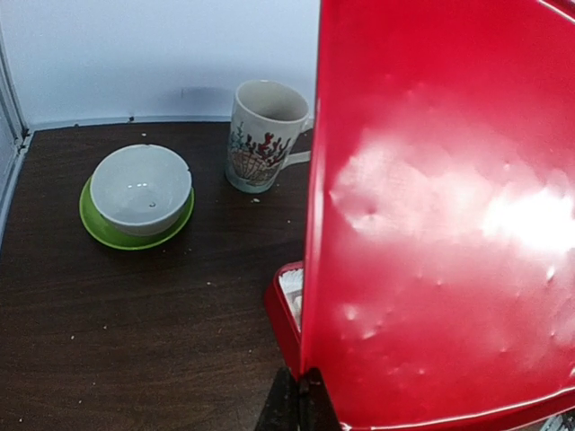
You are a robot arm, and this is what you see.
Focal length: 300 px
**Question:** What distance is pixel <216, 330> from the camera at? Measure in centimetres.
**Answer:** Roughly 30.7 centimetres.

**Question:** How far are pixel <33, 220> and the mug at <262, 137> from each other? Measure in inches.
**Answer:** Somewhere around 12.5 inches.

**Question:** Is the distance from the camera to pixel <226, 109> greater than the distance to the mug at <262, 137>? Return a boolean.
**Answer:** true

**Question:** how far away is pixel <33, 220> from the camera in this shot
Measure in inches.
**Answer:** 11.4 inches or so.

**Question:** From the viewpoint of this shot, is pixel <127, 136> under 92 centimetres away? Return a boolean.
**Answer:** true

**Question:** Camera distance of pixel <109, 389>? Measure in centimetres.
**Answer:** It's roughly 23.2 centimetres from the lens.

